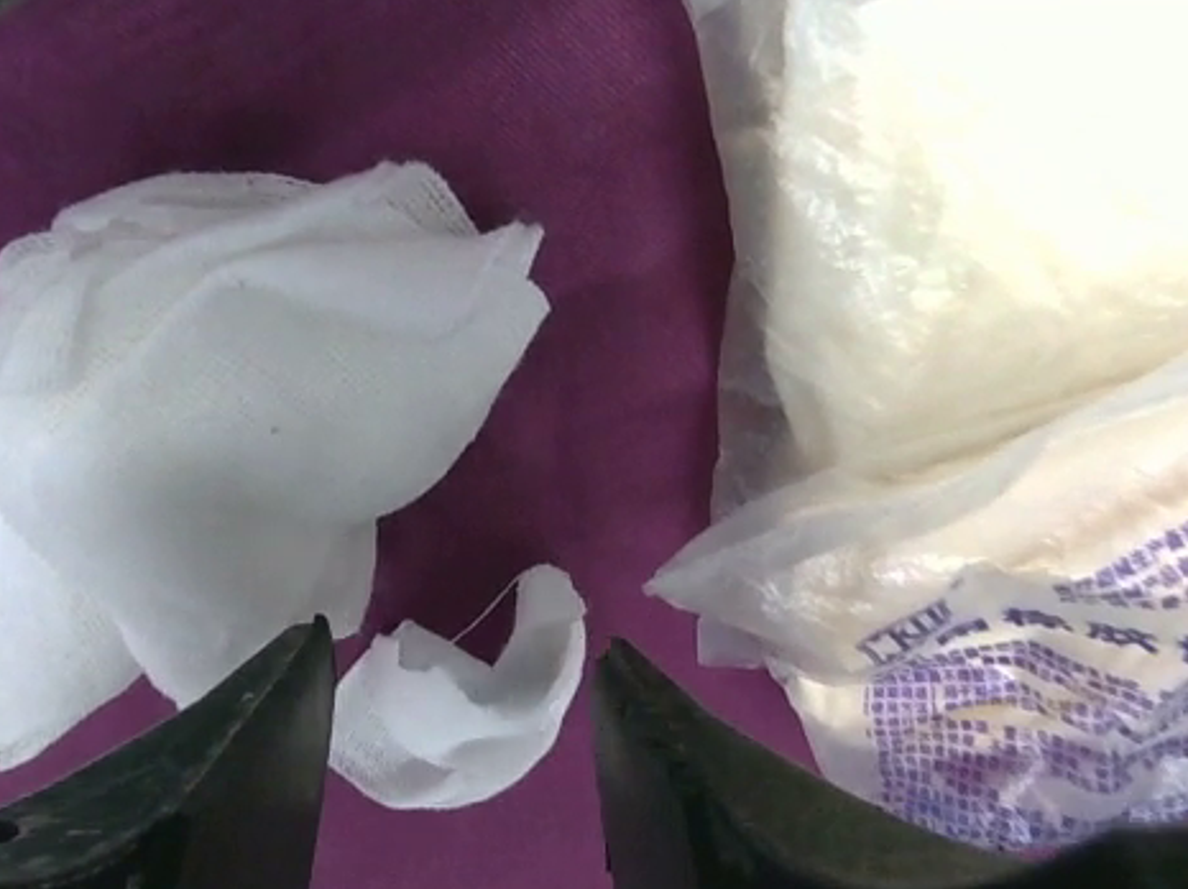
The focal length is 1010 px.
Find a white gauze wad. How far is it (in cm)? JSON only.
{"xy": [213, 374], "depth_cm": 11.3}
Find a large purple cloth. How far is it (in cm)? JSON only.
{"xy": [502, 44], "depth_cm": 11.5}
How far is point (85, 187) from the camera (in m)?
0.129
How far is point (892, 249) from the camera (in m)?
0.108
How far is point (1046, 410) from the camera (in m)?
0.117
